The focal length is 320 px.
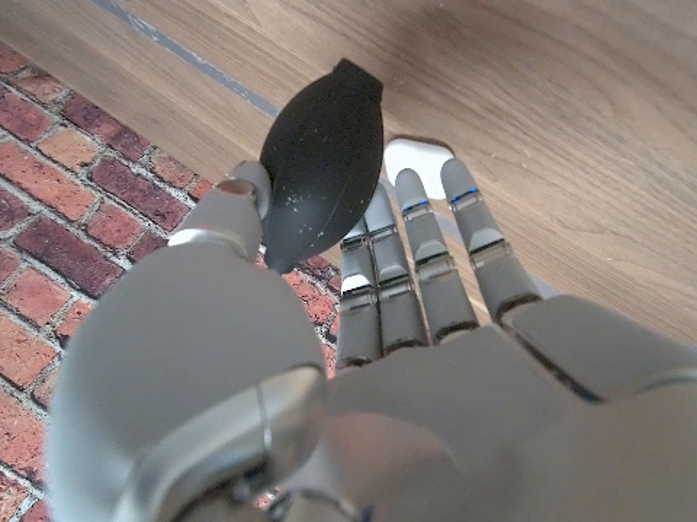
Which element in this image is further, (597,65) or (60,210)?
(60,210)

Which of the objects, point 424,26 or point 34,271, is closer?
point 424,26

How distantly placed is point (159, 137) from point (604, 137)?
60.2cm

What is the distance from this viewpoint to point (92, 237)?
54.1 cm

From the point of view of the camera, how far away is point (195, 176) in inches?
23.28

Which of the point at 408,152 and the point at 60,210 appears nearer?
the point at 408,152

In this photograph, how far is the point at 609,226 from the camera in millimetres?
222

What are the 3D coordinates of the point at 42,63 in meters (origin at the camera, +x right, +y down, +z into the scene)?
(-0.529, -0.315, 0.582)

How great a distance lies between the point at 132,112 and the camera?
528 mm

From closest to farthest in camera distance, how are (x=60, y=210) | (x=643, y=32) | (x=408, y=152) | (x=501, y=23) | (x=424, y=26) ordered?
(x=643, y=32) → (x=501, y=23) → (x=424, y=26) → (x=408, y=152) → (x=60, y=210)

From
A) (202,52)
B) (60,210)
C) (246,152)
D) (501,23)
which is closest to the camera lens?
(501,23)

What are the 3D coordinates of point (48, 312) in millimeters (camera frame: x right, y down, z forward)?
(-447, 72, 492)

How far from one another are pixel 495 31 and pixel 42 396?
636 millimetres

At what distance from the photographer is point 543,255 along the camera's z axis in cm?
27.6

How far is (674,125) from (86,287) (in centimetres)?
67.5

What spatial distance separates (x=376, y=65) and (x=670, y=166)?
18.3 centimetres

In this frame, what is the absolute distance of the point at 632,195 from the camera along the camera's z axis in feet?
0.648

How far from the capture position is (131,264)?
1.729 ft

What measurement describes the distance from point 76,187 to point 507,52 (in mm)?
679

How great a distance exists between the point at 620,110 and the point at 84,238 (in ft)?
2.247

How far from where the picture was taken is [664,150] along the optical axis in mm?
171

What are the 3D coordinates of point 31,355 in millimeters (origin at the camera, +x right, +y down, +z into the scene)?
(-451, 125, 468)

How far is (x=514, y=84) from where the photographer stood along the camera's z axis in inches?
7.41
